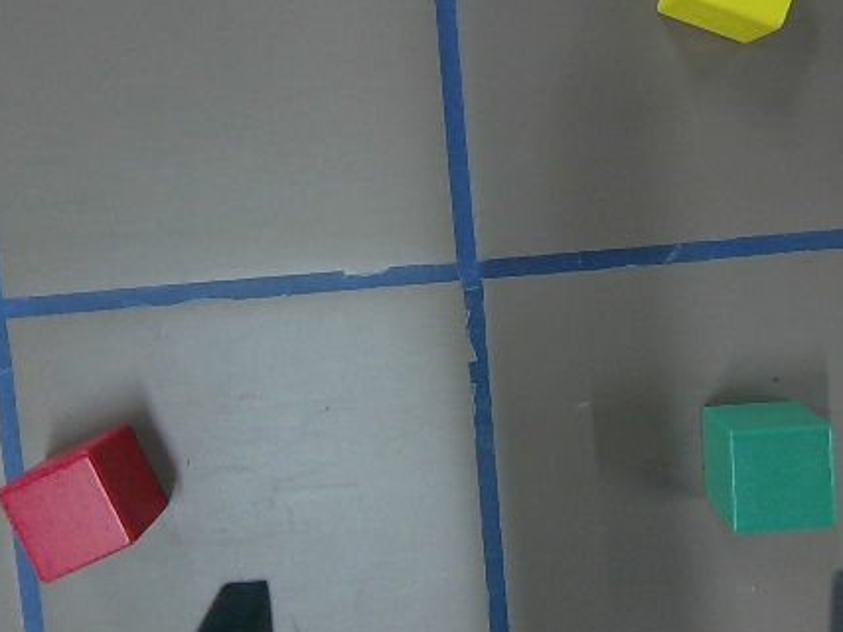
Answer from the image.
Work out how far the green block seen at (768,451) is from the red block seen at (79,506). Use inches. 12.5 in
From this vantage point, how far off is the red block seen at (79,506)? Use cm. 41.9 cm
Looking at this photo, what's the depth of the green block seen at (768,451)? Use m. 0.422 m
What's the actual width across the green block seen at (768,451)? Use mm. 61 mm
